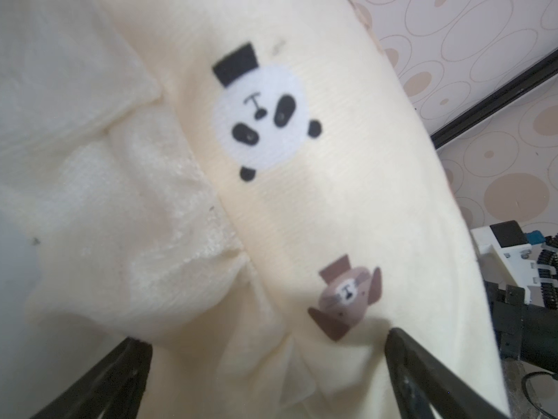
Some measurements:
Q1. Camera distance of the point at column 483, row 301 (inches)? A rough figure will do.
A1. It's 5 inches away.

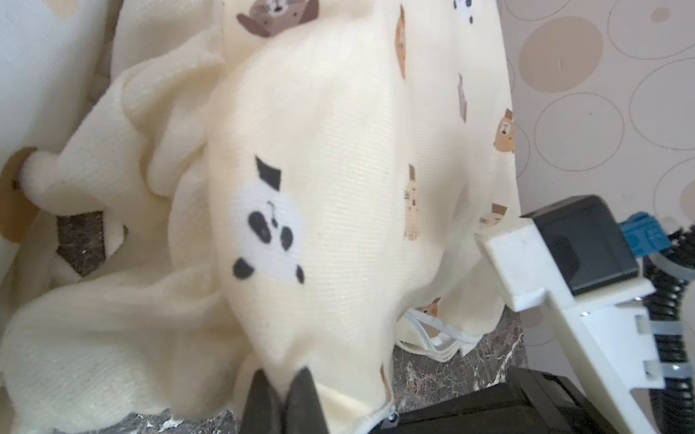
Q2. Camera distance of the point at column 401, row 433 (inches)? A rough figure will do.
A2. It's 8 inches away.

